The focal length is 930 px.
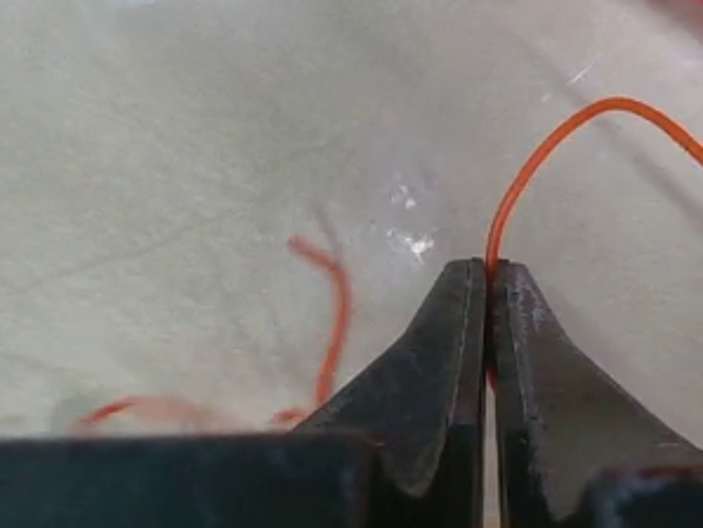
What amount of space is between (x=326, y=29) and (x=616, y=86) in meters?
0.057

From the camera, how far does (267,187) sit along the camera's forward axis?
190 millimetres

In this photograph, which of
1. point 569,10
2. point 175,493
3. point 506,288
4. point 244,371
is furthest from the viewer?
point 244,371

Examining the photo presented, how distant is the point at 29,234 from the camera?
0.667ft

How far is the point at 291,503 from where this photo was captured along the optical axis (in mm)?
34

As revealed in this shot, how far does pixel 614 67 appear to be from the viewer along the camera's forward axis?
169 millimetres

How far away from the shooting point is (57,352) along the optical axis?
0.209m

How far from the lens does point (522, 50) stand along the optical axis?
17.2cm

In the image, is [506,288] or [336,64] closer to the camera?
[506,288]

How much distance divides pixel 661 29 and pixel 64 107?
0.391ft

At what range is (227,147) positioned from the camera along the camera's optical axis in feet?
0.622

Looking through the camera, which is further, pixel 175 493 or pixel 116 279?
pixel 116 279

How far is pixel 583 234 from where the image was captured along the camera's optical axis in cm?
17.9

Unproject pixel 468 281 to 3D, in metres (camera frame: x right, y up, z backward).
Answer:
(0.016, -0.002, -0.130)

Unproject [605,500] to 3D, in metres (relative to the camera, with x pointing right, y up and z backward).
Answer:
(0.009, -0.009, -0.034)

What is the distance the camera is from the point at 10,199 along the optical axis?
0.663 feet

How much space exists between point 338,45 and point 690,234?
78 mm

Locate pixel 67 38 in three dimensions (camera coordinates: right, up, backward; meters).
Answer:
(-0.056, 0.045, -0.191)

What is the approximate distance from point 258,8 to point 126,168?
0.043 m

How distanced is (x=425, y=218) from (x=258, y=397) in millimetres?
52

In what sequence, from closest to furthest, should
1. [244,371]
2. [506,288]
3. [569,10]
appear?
[506,288], [569,10], [244,371]

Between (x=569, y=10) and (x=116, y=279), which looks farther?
(x=116, y=279)
